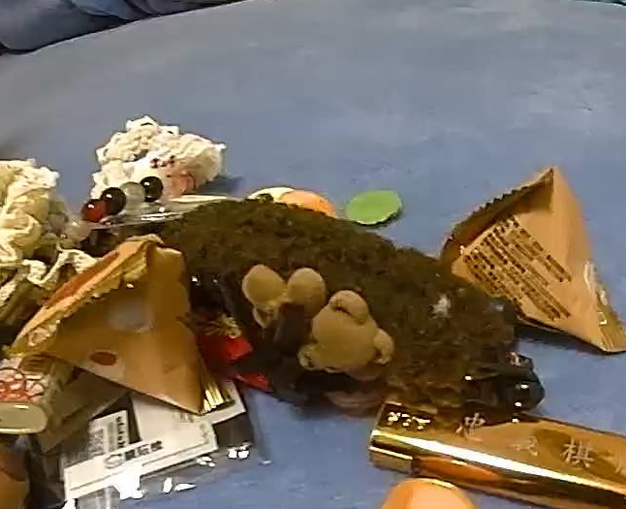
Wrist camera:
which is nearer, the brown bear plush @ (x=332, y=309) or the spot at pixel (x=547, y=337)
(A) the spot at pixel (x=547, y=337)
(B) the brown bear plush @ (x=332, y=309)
(B) the brown bear plush @ (x=332, y=309)
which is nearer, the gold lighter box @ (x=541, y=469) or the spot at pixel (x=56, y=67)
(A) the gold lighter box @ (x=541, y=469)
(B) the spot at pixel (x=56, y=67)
(A) the gold lighter box @ (x=541, y=469)
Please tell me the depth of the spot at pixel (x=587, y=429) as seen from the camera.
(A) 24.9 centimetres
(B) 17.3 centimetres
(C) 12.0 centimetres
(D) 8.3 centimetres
(C) 12.0 centimetres
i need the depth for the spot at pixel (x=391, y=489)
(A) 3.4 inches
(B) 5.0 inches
(B) 5.0 inches
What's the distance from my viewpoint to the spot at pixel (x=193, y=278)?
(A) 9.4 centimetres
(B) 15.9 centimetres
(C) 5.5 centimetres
(B) 15.9 centimetres
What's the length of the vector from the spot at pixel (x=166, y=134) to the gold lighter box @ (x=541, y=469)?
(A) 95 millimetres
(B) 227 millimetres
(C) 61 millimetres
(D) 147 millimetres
(B) 227 millimetres
